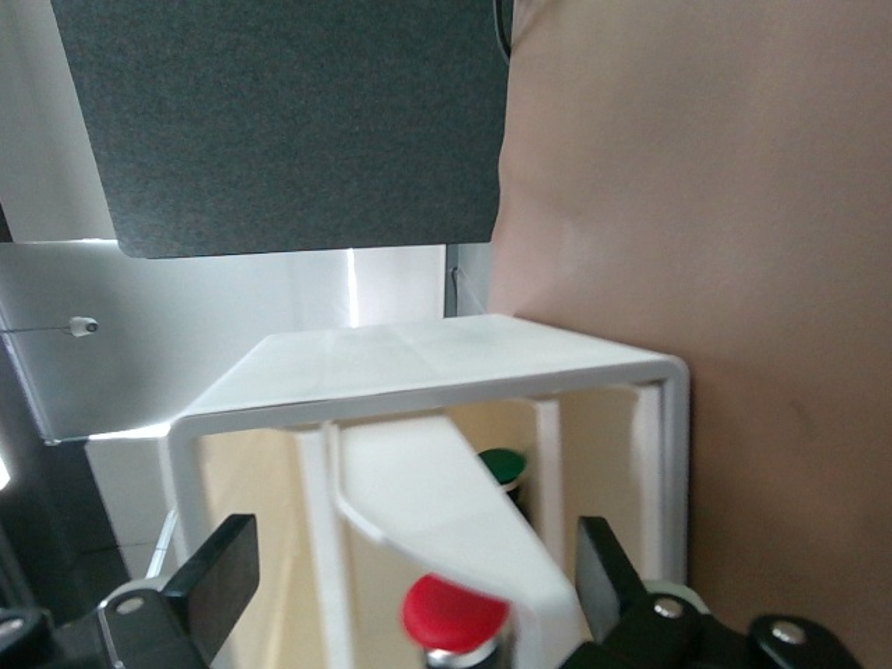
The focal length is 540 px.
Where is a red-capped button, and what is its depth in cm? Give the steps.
Pixel: (453, 619)
Edges: (405, 601), (493, 636)
Size in the image = √((493 - 405)² + (636 - 601)²) = 95 px
Actual size ≈ 3.6 cm
Distance from the camera = focal length × actual size / size in the image = 540 × 3.6 / 95 = 20.5 cm
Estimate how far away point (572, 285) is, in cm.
48.5
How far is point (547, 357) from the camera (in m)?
0.347
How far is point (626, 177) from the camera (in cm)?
38.3
